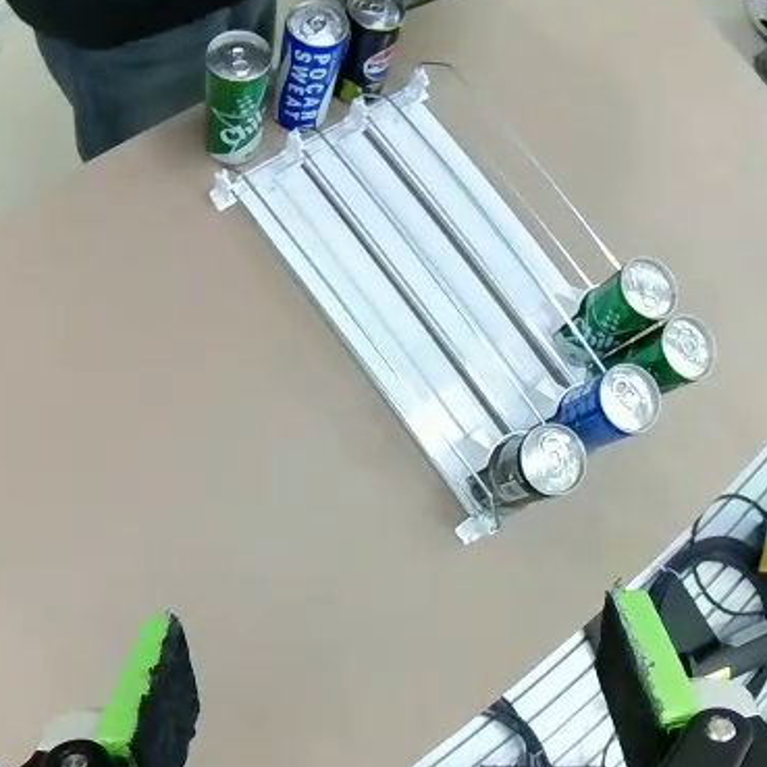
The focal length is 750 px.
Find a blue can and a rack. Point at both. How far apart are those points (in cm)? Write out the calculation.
Blue can: pixel (618, 404), depth ≈ 52.1 cm
Rack: pixel (429, 275), depth ≈ 66.5 cm
Offset in the image plane ≈ 16.9 cm
Depth offset = 66.5 - 52.1 = 14.4 cm
Distance = sqrt(offset in the image plane^2 + depth offset^2) = sqrt(16.9^2 + 14.4^2) = 22.2 cm
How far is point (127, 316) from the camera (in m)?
0.618
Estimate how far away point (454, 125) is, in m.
0.711
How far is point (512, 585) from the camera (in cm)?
62.7
